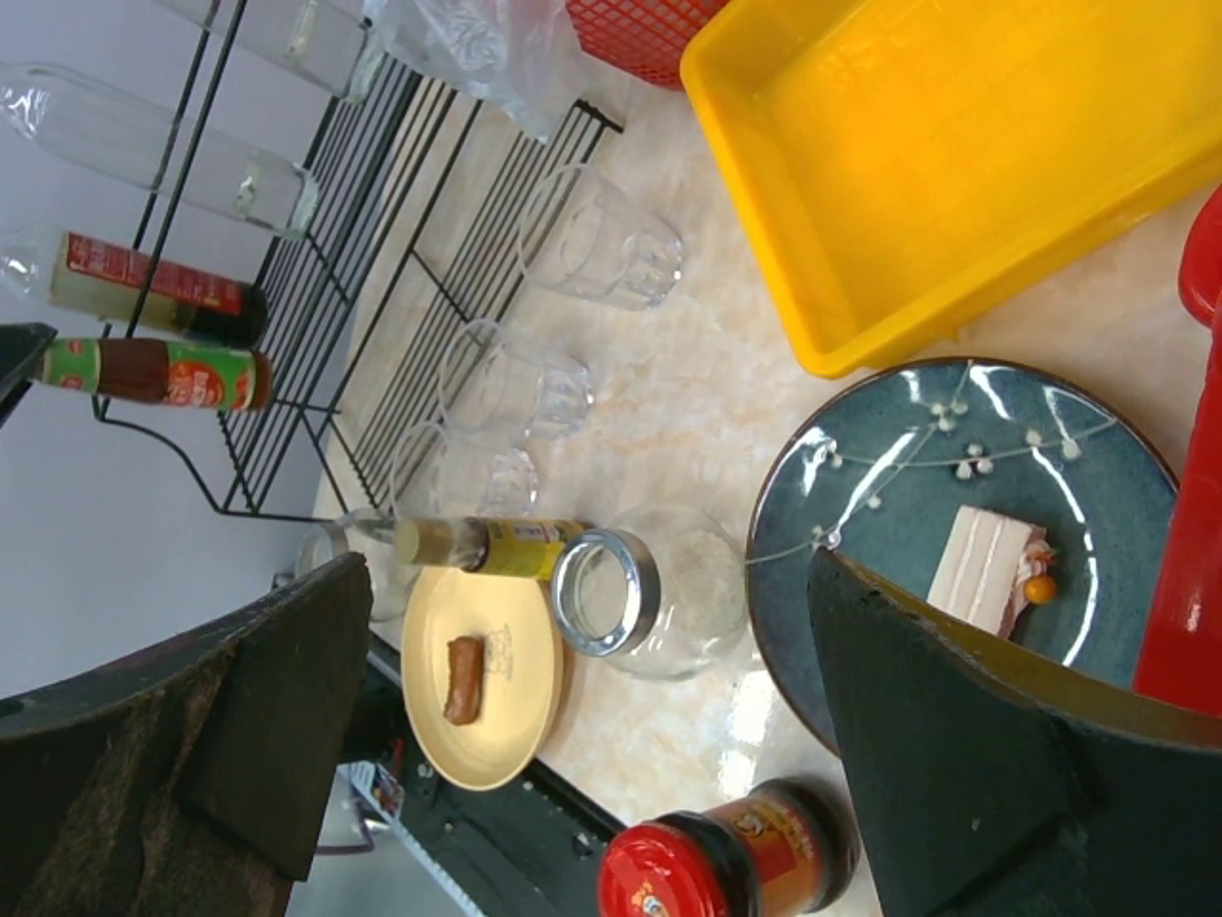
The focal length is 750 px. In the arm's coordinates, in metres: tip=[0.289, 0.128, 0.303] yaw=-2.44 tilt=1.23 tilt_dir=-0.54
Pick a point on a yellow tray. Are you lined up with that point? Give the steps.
Yellow tray: at (923, 153)
Spot straight below the gripper: (985, 607)
Error right in the picture ≈ -0.012 m
Error up in the picture ≈ 0.250 m
Picture right, in the arm's axes = (cos(yaw), sin(yaw)) = (cos(-2.44), sin(-2.44)) = (-0.764, -0.645)
Picture up, in the arm's axes = (-sin(yaw), cos(yaw)) = (0.645, -0.764)
Move = error right × picture right + error up × picture up = -0.012 × (-0.764, -0.645) + 0.250 × (0.645, -0.764) = (0.170, -0.183) m
New position = tip + move = (0.289, 0.128) + (0.170, -0.183) = (0.459, -0.055) m
Distance to move = √(0.170² + (-0.183)²) = 0.250 m
Lined up (within 0.02 m)? 0.250 ≥ 0.02, so no
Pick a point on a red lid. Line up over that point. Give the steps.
Red lid: at (655, 874)
Spot straight below the gripper: (985, 607)
Error right in the picture ≈ -0.116 m
Error up in the picture ≈ -0.111 m
Picture right, in the arm's axes = (cos(yaw), sin(yaw)) = (cos(-2.44), sin(-2.44)) = (-0.764, -0.645)
Picture up, in the arm's axes = (-sin(yaw), cos(yaw)) = (0.645, -0.764)
Move = error right × picture right + error up × picture up = -0.116 × (-0.764, -0.645) + (-0.111) × (0.645, -0.764) = (0.017, 0.160) m
New position = tip + move = (0.289, 0.128) + (0.017, 0.160) = (0.306, 0.288) m
Distance to move = √(0.017² + 0.160²) = 0.161 m
Lined up to begin with (within 0.02 m)? 0.161 ≥ 0.02, so no
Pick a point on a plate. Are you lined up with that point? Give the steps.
Plate: at (871, 482)
Spot straight below the gripper: (985, 607)
Error right in the picture ≈ -0.058 m
Error up in the picture ≈ 0.070 m
Picture right, in the arm's axes = (cos(yaw), sin(yaw)) = (cos(-2.44), sin(-2.44)) = (-0.764, -0.645)
Picture up, in the arm's axes = (-sin(yaw), cos(yaw)) = (0.645, -0.764)
Move = error right × picture right + error up × picture up = -0.058 × (-0.764, -0.645) + 0.070 × (0.645, -0.764) = (0.089, -0.016) m
New position = tip + move = (0.289, 0.128) + (0.089, -0.016) = (0.378, 0.112) m
Distance to move = √(0.089² + (-0.016)²) = 0.090 m
Lined up (within 0.02 m)? 0.090 ≥ 0.02, so no
